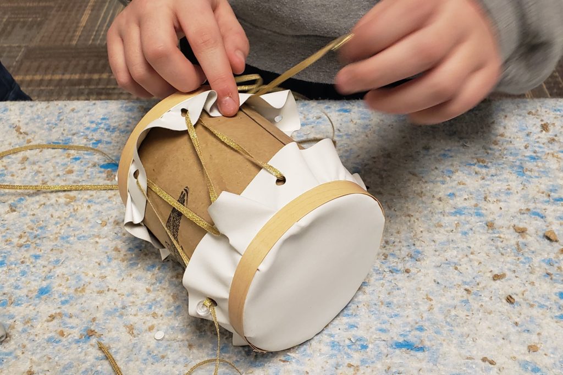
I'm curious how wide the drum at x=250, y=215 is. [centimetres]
approximately 11.2 cm
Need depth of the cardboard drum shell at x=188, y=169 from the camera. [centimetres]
approximately 41.6 cm
